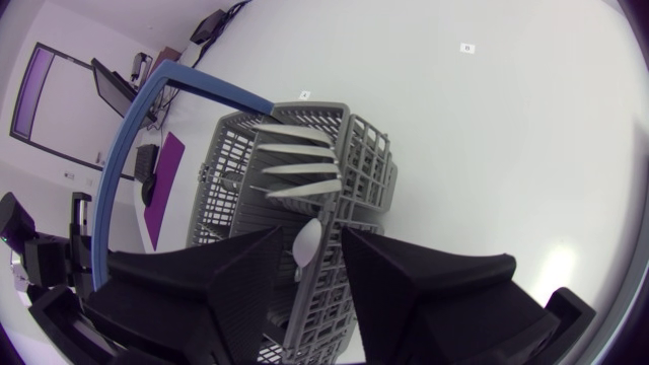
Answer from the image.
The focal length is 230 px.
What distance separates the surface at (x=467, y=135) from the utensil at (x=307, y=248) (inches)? 7.1 inches
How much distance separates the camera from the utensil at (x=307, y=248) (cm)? 11.7 centimetres
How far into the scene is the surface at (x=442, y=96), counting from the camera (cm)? 20.7 centimetres
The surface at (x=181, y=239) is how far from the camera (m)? 0.457 metres
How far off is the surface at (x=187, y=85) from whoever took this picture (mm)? 114 millimetres
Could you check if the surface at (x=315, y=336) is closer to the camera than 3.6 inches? no
